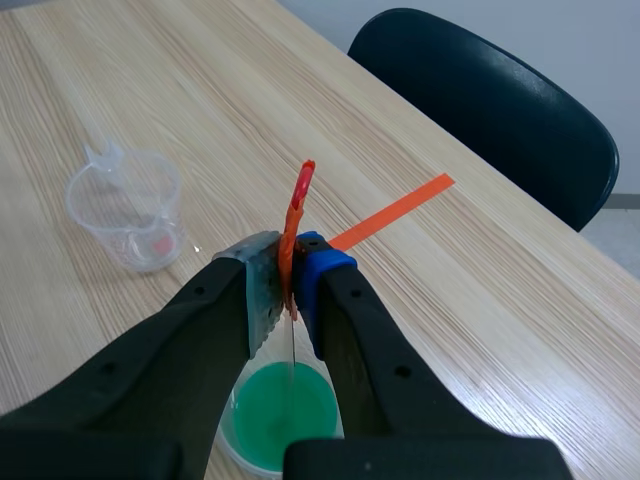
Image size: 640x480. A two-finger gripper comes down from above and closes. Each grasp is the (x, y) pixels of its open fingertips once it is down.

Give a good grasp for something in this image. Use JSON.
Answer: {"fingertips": [[151, 199], [205, 188]]}

